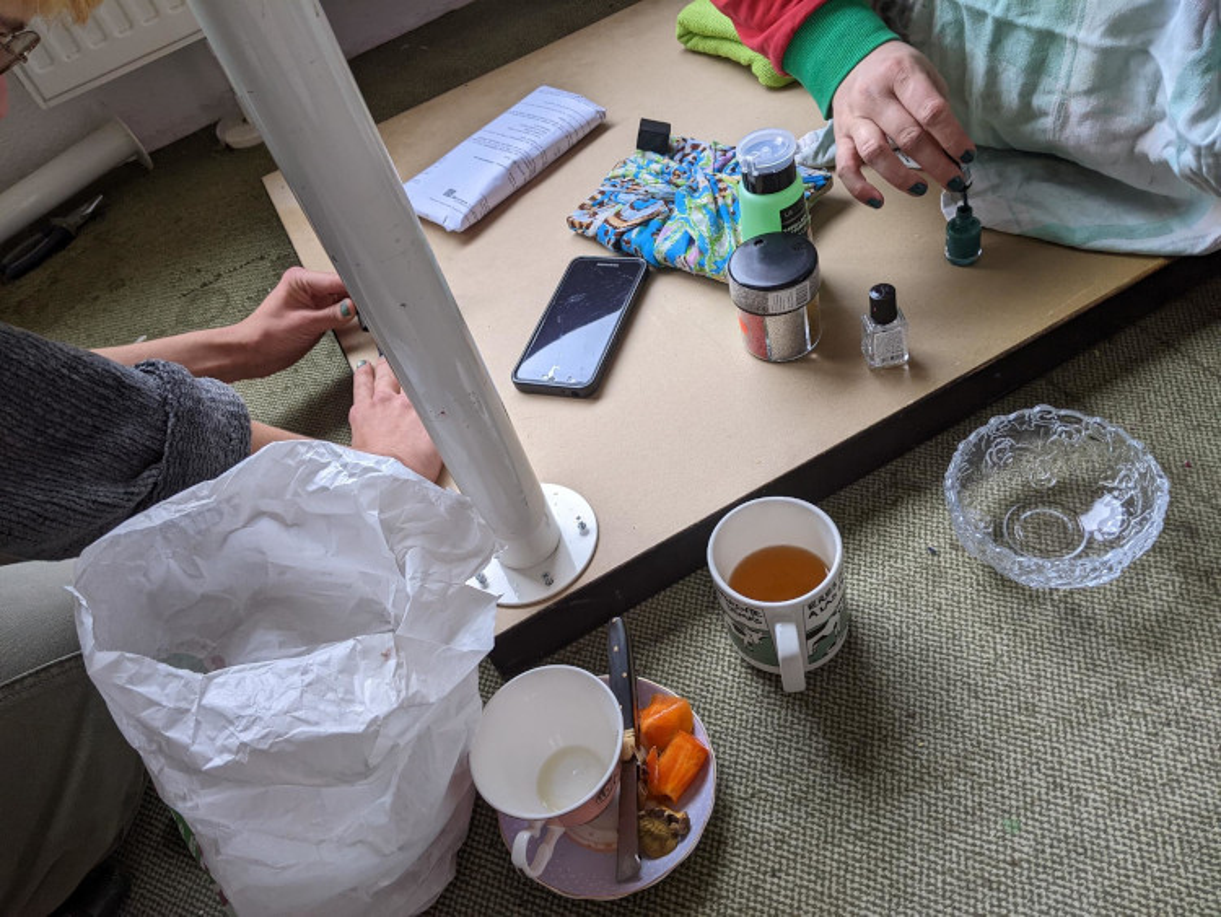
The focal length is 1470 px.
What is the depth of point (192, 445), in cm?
96.1
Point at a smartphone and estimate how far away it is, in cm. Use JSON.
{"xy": [580, 326], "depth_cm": 117.1}
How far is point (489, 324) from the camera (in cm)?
121.1
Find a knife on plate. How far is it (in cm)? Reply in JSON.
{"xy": [630, 745], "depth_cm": 92.1}
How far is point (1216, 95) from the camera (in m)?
0.989
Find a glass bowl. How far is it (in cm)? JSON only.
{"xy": [1055, 497], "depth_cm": 103.3}
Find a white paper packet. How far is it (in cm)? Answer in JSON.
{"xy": [502, 157], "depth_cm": 132.8}
